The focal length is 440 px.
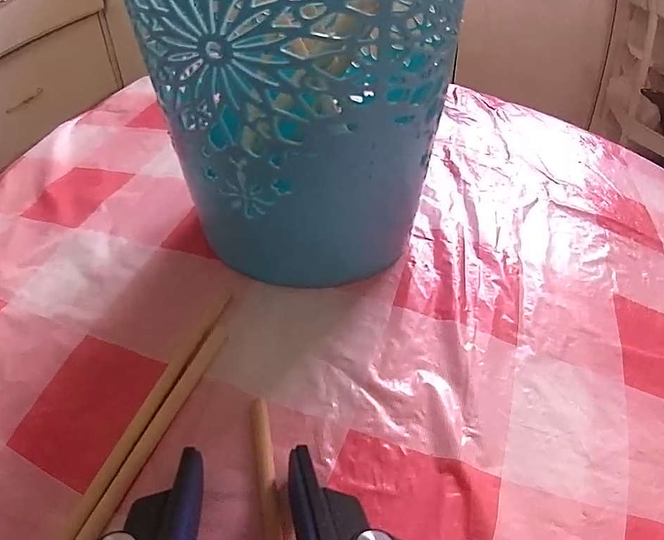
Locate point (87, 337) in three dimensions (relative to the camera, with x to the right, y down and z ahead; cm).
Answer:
(-9.6, 2.4, 15.2)

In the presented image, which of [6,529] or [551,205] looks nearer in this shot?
[6,529]

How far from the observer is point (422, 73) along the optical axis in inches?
4.86

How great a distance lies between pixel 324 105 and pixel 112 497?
132mm

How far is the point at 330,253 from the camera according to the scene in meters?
0.163

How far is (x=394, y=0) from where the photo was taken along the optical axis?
99 mm

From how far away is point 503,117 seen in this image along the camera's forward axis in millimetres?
322

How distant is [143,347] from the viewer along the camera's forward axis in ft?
0.492

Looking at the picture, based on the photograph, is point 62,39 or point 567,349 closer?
point 567,349

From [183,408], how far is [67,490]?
4.9cm

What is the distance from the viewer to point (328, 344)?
156mm

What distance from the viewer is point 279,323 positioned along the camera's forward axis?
16.2 cm

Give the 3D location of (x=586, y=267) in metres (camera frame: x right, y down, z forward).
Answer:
(0.133, -0.008, 0.200)

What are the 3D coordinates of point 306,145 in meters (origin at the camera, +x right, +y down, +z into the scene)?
(-0.006, -0.038, 0.128)

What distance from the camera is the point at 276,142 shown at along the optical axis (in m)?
0.127

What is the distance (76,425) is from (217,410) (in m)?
0.051

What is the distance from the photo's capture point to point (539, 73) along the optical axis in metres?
0.904

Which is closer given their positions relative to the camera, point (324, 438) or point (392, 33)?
point (392, 33)

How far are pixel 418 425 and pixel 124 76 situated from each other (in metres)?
1.597

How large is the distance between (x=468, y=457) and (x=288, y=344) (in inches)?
2.94

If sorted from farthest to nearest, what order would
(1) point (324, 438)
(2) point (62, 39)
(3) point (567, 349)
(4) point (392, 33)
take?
(2) point (62, 39)
(3) point (567, 349)
(1) point (324, 438)
(4) point (392, 33)

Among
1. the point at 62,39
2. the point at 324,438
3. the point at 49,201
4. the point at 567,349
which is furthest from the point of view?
the point at 62,39

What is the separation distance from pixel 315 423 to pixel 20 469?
0.340 feet
